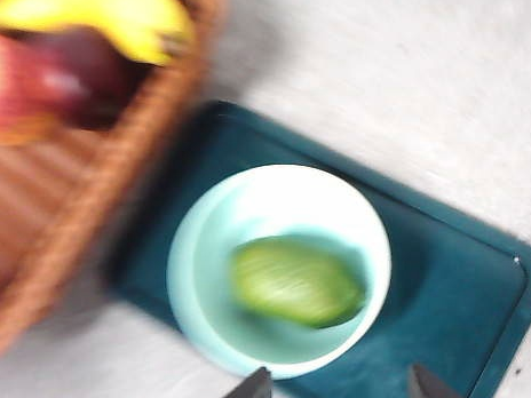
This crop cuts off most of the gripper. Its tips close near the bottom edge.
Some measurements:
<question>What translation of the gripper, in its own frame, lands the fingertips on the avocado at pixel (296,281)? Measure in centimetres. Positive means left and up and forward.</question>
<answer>2.3, -4.4, 15.9</answer>
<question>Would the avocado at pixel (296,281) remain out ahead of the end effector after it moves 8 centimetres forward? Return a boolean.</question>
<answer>True</answer>
